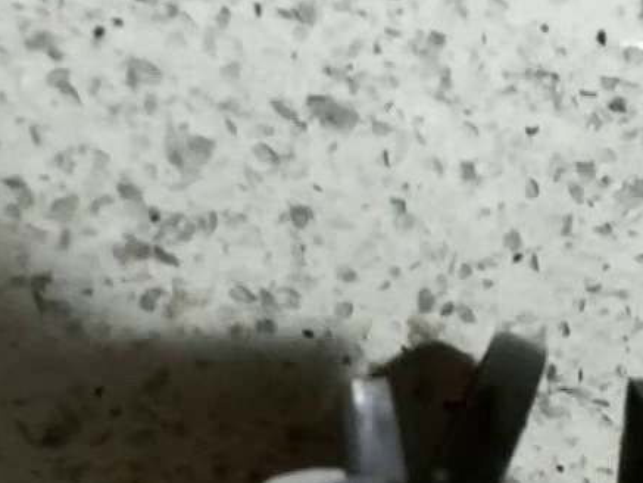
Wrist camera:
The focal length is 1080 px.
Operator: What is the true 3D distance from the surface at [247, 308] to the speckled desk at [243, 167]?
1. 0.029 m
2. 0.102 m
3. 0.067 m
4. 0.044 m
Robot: 1.
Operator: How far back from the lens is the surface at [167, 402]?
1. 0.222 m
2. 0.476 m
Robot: 1.
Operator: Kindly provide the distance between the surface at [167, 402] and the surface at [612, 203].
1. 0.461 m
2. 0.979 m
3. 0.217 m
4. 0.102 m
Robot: 4.
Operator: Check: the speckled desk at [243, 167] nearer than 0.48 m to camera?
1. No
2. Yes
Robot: 2.
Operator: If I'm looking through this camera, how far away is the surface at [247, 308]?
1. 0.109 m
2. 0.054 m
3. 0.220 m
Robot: 3.
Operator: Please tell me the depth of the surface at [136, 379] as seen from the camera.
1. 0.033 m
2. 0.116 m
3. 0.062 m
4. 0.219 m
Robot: 4.
